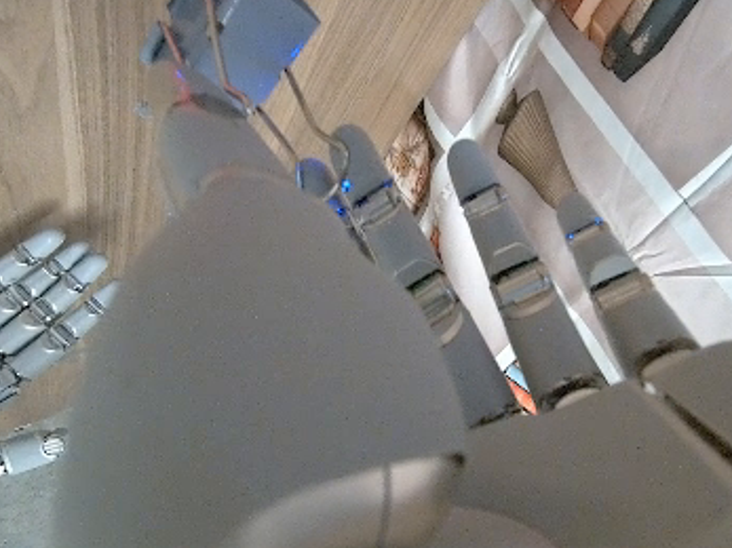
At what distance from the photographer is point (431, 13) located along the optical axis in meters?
0.432

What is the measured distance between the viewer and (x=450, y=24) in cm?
45.7

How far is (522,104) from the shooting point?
1.485ft

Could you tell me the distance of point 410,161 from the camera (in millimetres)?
610

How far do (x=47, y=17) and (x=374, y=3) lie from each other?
0.217 meters

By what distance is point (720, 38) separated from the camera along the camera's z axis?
30.0 cm

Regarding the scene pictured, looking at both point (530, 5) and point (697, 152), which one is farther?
point (530, 5)

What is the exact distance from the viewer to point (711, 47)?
306 millimetres

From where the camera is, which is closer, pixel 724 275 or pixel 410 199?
pixel 724 275

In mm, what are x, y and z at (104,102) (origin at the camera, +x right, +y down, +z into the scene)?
(-172, -106, 352)

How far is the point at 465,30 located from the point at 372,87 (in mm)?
109

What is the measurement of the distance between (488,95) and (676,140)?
19.7 centimetres

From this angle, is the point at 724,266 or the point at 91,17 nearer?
the point at 91,17

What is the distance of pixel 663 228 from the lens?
14.46 inches

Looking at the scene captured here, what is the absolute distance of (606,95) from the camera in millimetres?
378

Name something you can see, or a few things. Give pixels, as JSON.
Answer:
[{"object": "clamp", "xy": [237, 11]}]

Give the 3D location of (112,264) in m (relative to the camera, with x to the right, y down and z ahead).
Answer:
(-0.255, -0.007, 0.529)

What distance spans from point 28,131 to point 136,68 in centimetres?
7.8
